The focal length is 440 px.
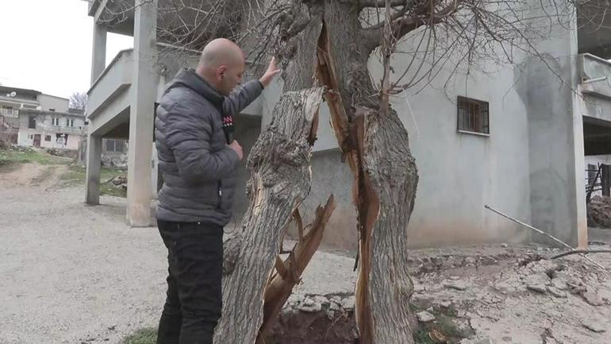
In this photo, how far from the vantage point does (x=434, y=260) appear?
6.98 metres

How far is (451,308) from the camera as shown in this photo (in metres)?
4.72

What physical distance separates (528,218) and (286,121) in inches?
325

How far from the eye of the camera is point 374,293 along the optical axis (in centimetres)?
308

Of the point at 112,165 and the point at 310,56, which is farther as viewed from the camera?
the point at 112,165

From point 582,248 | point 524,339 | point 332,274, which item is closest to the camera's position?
point 524,339

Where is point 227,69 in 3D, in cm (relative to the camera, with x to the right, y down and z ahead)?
(-42, -55, 233)

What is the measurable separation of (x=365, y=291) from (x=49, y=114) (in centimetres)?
5203

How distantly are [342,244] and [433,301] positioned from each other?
10.3 ft

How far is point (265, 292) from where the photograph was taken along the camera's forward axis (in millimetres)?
3154

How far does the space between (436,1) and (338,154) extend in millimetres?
4294

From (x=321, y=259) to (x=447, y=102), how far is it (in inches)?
155

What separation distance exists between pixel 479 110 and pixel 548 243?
3.09 meters

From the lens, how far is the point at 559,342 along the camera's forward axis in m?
4.21

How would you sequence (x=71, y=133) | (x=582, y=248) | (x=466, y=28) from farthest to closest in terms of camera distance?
(x=71, y=133)
(x=582, y=248)
(x=466, y=28)

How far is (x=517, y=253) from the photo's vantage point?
786 cm

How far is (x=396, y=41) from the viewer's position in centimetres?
397

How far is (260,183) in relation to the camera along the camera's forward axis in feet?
9.57

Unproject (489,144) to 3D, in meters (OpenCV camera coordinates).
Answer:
(3.80, -0.57, 8.98)

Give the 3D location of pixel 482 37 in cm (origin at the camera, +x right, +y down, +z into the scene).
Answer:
(266, -201, 654)

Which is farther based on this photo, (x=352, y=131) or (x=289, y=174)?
(x=352, y=131)

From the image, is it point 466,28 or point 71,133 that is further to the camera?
point 71,133

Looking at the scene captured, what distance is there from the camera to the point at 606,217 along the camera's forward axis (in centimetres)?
1408
